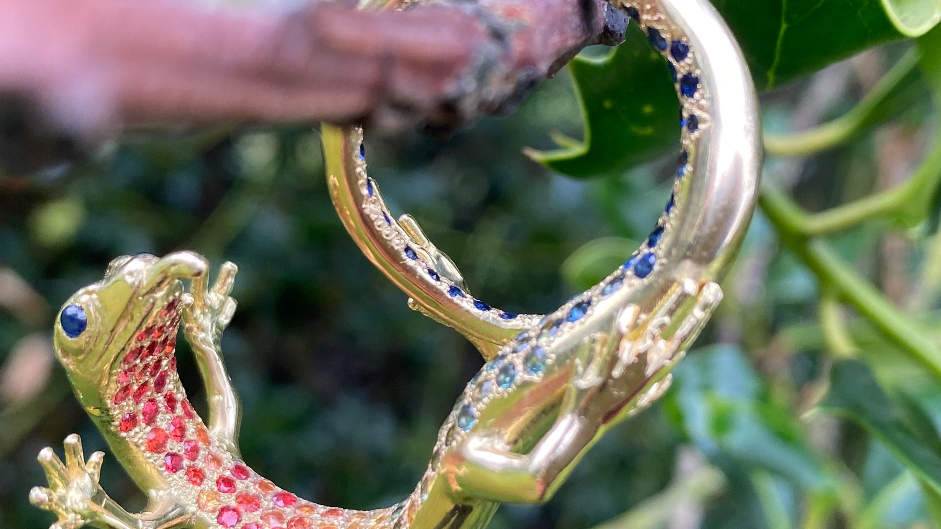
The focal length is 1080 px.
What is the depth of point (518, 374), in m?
0.057
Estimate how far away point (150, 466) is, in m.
0.068
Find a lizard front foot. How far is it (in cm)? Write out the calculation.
Position in the image: (95, 503)
Endpoints: (38, 461), (186, 526)
Apparent span = sqrt((186 - 38)**2 + (526 - 461)**2) = 162 px
True span ~ 1.0 cm
Distance from the camera = focal length * true span / apparent span = 1080 * 1.0 / 162 = 6.7 cm
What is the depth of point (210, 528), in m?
0.067
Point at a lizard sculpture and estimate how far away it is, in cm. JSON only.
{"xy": [523, 353], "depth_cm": 5.7}
